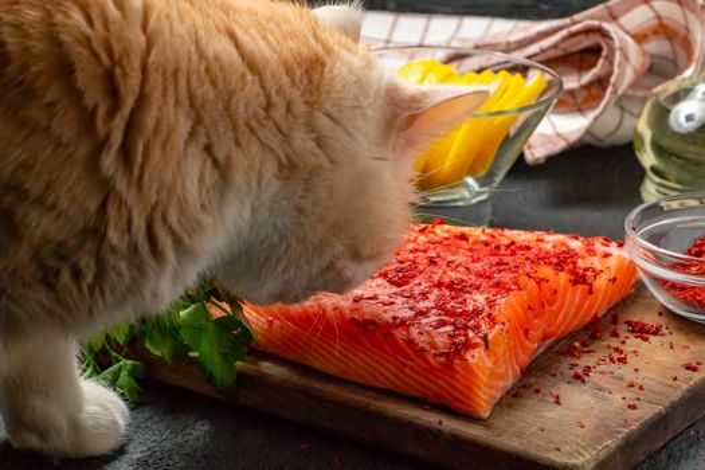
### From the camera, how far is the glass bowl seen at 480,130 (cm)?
97.1 cm

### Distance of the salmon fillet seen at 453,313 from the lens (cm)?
80.1 cm

